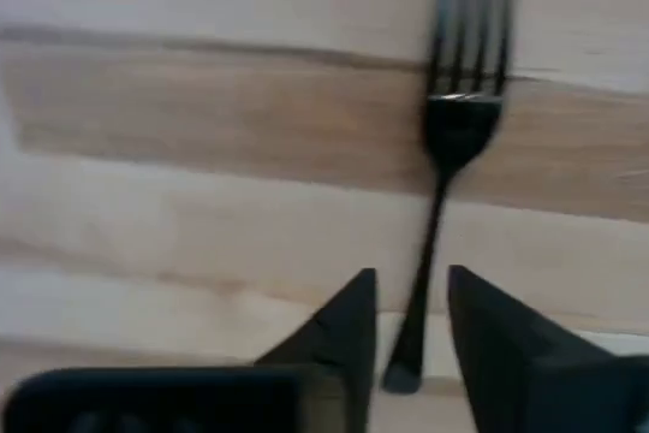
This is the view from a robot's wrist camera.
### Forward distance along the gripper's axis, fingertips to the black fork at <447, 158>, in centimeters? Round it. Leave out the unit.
3

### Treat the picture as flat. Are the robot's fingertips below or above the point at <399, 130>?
below

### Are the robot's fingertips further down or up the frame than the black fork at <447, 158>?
down

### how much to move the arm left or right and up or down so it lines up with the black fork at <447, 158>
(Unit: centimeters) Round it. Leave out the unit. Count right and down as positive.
(1, -3)

